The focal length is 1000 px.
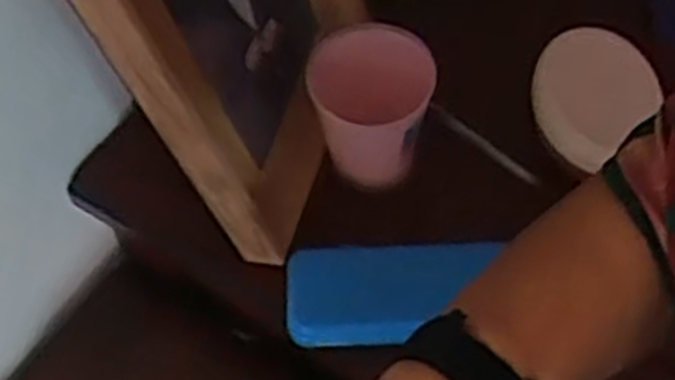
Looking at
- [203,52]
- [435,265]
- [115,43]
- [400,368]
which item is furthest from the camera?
[203,52]

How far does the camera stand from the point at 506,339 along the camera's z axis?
42.7 centimetres

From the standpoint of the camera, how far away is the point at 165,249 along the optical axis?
2.720 feet

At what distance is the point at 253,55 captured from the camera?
734mm

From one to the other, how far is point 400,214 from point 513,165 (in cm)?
10.2

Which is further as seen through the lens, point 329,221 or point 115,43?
point 329,221

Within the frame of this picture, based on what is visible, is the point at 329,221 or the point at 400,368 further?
the point at 329,221

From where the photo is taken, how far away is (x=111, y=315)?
0.94 m

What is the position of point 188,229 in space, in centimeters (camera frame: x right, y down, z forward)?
(-12.4, 3.3, 82.2)

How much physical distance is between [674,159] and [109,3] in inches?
12.10

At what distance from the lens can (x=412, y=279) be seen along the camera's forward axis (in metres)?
0.71

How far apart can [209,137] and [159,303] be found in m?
0.36

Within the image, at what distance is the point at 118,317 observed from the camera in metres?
0.94

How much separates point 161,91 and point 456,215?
0.33 meters

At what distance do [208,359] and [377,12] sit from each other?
38.5 cm

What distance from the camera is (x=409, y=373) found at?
0.43 meters

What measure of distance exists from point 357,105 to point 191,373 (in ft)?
1.35

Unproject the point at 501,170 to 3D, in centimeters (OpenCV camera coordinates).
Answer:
(13.4, -1.6, 82.2)

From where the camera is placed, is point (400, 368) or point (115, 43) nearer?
point (400, 368)

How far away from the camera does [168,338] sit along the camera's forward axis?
980mm

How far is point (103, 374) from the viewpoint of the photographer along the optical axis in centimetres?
95.4

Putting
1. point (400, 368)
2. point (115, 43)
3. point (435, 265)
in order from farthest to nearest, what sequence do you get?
point (435, 265)
point (115, 43)
point (400, 368)

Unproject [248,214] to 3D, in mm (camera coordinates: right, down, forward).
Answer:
(-63, 17, 705)
